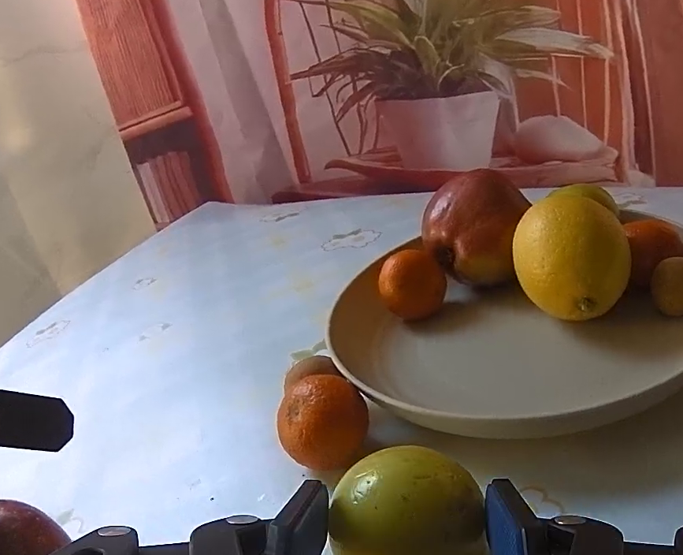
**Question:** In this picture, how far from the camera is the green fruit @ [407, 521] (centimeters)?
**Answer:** 12.3 cm from the camera.

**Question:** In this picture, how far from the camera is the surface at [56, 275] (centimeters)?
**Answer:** 105.6 cm from the camera.

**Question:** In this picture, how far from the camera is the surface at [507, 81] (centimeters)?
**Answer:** 54.3 cm from the camera.

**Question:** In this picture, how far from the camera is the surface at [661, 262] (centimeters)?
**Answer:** 24.8 cm from the camera.

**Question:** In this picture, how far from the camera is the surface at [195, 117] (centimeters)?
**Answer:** 76.6 cm from the camera.

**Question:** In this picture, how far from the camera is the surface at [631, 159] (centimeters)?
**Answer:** 51.8 cm from the camera.

